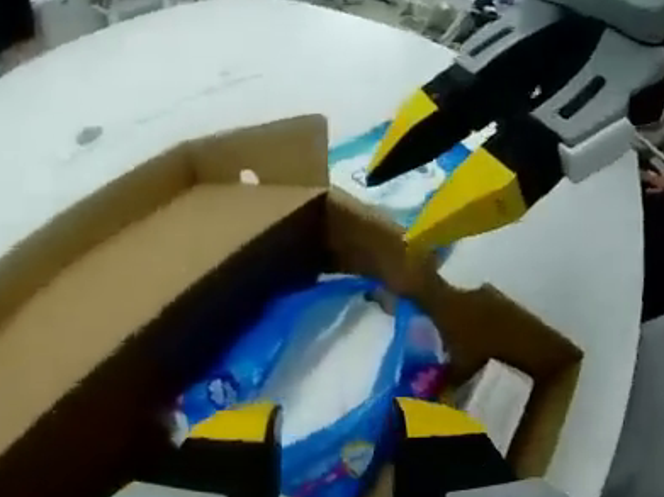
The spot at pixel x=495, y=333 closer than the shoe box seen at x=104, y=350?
no
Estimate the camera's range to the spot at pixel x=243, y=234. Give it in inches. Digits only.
6.3
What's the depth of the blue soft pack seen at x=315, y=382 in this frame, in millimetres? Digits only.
155
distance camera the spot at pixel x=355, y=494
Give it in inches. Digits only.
5.2
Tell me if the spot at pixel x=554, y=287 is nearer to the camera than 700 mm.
yes
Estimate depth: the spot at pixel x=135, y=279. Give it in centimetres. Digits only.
15.8
